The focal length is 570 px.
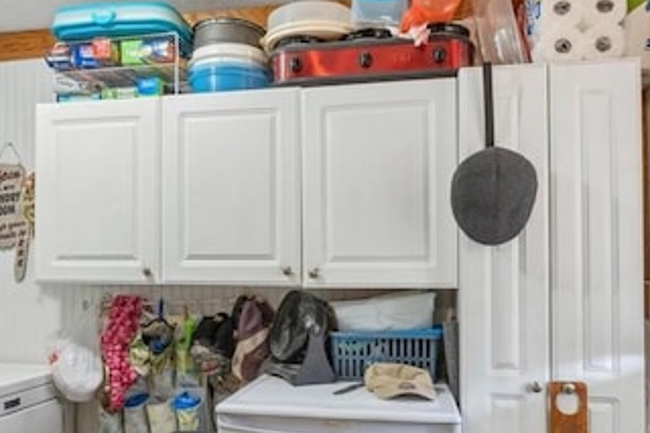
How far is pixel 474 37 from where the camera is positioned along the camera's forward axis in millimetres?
2057

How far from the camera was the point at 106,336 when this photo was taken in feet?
7.37

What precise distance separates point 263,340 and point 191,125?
0.83 m

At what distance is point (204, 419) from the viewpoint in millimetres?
2210

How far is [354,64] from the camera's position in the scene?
6.38 ft

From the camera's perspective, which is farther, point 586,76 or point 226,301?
point 226,301

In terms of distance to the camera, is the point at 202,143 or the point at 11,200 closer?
the point at 202,143

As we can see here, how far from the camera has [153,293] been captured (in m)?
2.36

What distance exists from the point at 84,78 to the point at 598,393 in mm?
2120

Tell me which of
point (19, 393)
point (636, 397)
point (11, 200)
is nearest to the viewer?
point (636, 397)

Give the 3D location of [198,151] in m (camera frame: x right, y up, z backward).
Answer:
(-0.45, 0.23, -2.02)

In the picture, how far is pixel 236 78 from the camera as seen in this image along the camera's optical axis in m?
2.07

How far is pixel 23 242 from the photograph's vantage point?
8.24 ft

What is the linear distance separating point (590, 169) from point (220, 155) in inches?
46.5

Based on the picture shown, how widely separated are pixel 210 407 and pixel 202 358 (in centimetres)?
22

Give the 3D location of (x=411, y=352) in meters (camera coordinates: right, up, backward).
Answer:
(0.29, -0.47, -1.93)

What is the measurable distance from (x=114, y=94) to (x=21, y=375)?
45.7 inches

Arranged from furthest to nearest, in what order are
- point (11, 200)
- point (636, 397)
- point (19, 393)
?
1. point (11, 200)
2. point (19, 393)
3. point (636, 397)

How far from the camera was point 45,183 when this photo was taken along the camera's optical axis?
6.96 feet

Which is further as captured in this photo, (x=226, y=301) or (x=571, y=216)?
(x=226, y=301)

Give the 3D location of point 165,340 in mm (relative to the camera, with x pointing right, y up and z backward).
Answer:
(-647, -503, -2242)

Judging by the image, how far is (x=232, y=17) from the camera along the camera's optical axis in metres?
2.19

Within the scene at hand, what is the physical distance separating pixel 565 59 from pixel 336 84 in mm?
714
